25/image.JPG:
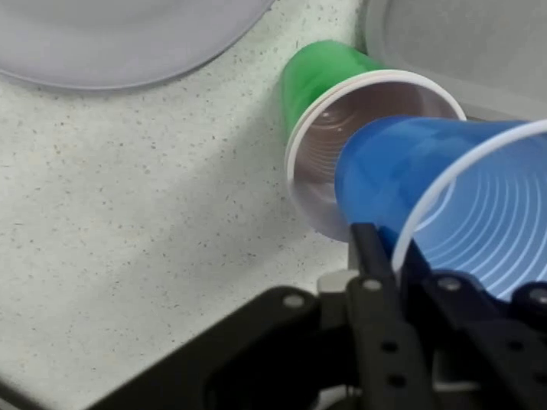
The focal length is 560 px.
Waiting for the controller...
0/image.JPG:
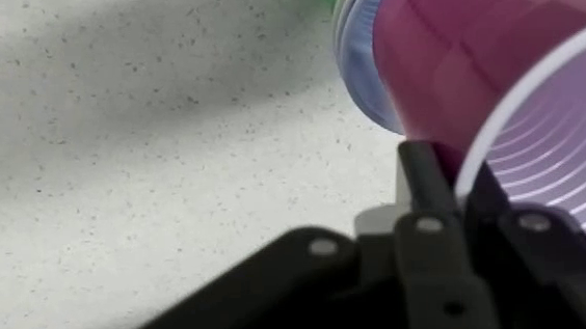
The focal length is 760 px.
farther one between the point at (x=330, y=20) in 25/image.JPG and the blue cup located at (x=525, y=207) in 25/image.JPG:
the point at (x=330, y=20) in 25/image.JPG
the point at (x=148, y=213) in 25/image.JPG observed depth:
41.7 cm
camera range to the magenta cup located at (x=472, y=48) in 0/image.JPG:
16.1 cm
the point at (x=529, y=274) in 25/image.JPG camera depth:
19.4 cm
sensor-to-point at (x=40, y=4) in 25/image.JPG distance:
32.4 cm
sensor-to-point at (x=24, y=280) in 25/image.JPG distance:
43.2 cm
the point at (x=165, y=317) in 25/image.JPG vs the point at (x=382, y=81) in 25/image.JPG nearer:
the point at (x=382, y=81) in 25/image.JPG
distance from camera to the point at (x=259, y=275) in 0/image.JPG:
11.4 cm
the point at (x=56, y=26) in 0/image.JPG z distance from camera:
39.0 cm
